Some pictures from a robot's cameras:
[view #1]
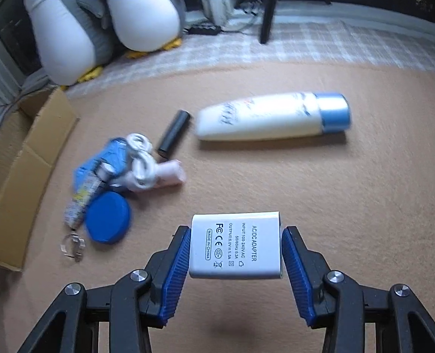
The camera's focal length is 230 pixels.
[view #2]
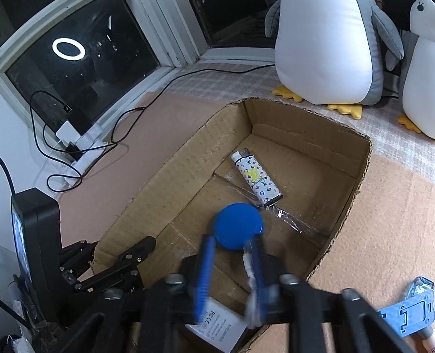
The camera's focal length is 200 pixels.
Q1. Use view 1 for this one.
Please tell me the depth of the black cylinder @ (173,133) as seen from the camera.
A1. approx. 9 inches

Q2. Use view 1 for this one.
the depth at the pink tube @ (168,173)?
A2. approx. 8 inches

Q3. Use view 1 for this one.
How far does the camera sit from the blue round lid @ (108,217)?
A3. approx. 8 inches

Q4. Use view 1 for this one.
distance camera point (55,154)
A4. approx. 10 inches

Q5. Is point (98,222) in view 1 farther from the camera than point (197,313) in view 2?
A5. yes

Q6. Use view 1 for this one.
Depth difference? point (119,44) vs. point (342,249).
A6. approx. 10 inches

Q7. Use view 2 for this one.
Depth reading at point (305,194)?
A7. approx. 8 inches

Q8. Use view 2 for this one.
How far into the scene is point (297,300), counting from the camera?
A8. approx. 2 inches

